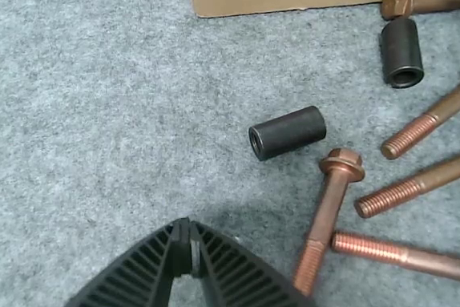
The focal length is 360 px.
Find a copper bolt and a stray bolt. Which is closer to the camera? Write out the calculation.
Copper bolt: at (342, 167), depth ~ 16.4 cm
Stray bolt: at (401, 2), depth ~ 20.5 cm
Comparison: 16.4 < 20.5
Closer to the camera: copper bolt
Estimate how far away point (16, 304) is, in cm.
16.0
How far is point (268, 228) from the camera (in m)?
0.169
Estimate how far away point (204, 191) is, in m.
0.178
